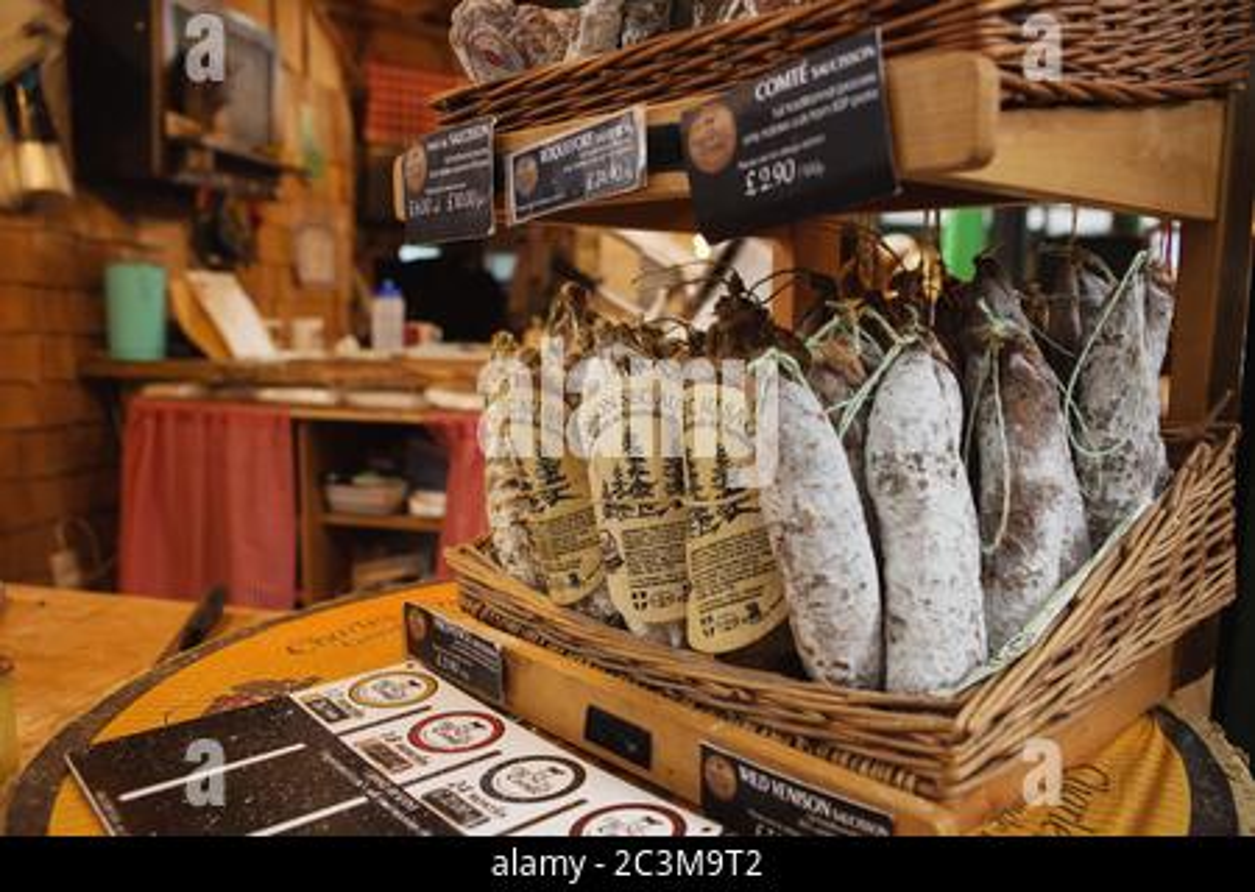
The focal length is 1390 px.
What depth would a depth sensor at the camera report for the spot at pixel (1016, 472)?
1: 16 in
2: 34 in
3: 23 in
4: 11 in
2
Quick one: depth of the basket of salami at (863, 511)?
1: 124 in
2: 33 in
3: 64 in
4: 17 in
2
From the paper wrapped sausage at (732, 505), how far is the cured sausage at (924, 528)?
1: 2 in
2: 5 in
2
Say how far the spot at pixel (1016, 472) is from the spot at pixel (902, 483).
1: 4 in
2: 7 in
1
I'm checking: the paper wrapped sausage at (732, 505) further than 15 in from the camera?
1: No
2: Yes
2
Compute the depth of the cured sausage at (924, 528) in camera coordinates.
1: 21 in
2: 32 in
2
